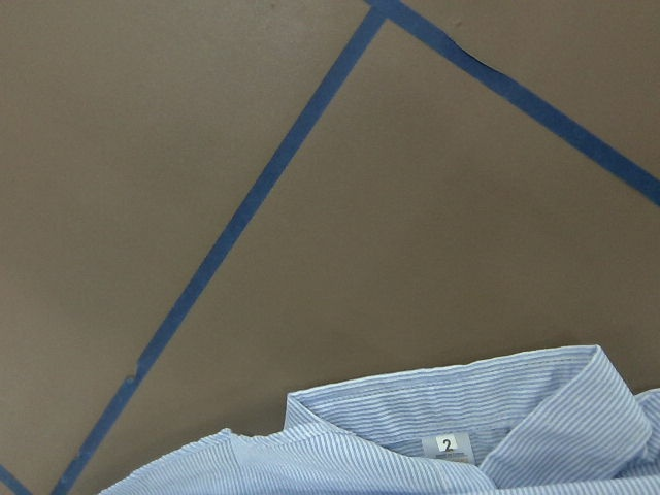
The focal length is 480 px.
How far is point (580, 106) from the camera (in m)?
0.233
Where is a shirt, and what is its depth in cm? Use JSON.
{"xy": [549, 420], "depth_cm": 24.4}
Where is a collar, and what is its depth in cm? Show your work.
Pixel: (569, 422)
Opposite edges: (350, 434), (640, 408)
Span in pixels = sqrt((640 - 350)^2 + (434 - 408)^2) = 291 px
Real span: about 14.7 cm
Depth = focal length * real span / span in pixels = 480 * 14.7 / 291 = 24.2 cm
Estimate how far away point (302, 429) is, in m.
0.253
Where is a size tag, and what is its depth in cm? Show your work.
Pixel: (452, 448)
Opposite edges: (423, 448), (470, 448)
Span in pixels = 470 - 423 = 47 px
Real span: about 2.5 cm
Depth = focal length * real span / span in pixels = 480 * 2.5 / 47 = 25.5 cm
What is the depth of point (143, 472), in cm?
28.0
